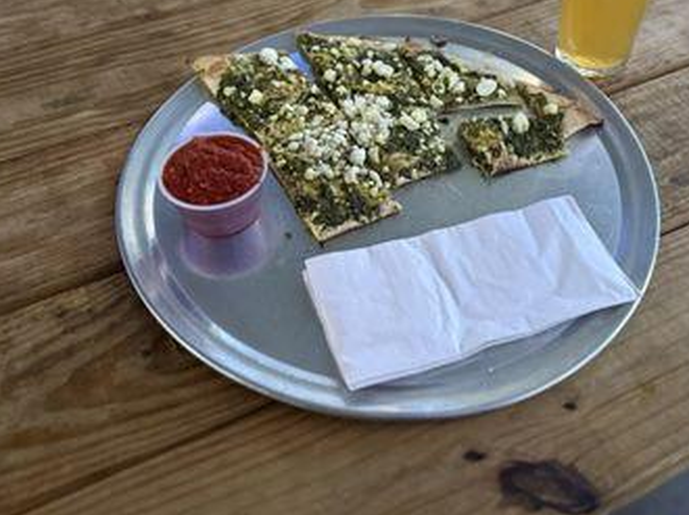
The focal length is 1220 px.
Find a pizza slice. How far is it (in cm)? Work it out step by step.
Location: (299, 140)
Edges: (228, 57), (370, 222)
Span in the image = √((370 - 228)² + (222 - 57)²) = 218 px
Actual span ≈ 14.5 cm
Distance from the camera = focal length × actual span / span in the image = 1220 × 14.5 / 218 = 81.1 cm
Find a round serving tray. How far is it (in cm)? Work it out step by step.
Location: (270, 257)
Edges: (132, 282), (658, 207)
Span in the image = √((658 - 132)² + (282 - 207)²) = 531 px
Actual span ≈ 32.2 cm
Distance from the camera = focal length × actual span / span in the image = 1220 × 32.2 / 531 = 74.0 cm
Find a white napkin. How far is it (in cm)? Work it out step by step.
Location: (460, 288)
Edges: (322, 322), (606, 255)
Span in the image = √((606 - 322)² + (322 - 255)²) = 292 px
Actual span ≈ 17.3 cm
Distance from the camera = focal length × actual span / span in the image = 1220 × 17.3 / 292 = 72.3 cm
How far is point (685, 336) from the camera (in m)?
0.72
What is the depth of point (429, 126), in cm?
82.5
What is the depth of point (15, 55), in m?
0.91
